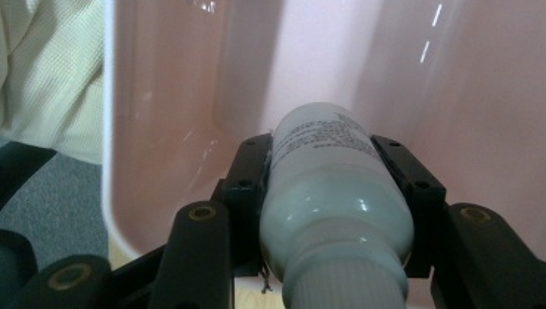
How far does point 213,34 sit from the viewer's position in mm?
203

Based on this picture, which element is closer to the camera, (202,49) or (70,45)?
(202,49)

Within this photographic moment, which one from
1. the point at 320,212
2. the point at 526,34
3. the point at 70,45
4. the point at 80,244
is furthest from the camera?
the point at 80,244

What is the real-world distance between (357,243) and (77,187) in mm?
1025

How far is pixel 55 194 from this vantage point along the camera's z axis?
0.927 meters

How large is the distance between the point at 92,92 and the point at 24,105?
0.181ft

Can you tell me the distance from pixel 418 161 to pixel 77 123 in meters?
0.275

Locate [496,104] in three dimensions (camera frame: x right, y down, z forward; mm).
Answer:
(153, -34, 210)

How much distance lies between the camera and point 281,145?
8.9cm

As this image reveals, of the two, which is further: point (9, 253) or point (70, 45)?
point (9, 253)

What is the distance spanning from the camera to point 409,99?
0.212 metres

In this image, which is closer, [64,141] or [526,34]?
[526,34]

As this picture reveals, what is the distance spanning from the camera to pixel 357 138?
0.277ft

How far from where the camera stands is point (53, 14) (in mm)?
231

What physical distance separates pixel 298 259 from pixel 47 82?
10.63 inches

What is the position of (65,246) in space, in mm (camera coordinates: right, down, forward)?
(-626, 277, 999)

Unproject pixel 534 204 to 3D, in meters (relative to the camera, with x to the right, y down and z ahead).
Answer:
(0.201, 0.039, 0.237)

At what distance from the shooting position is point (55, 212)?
37.44 inches

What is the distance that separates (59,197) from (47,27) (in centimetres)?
84.9

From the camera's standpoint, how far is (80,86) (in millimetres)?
253

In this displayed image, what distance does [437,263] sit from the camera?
0.242 ft

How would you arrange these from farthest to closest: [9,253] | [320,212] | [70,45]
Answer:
[9,253], [70,45], [320,212]

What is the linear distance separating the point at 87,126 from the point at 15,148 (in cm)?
25.4
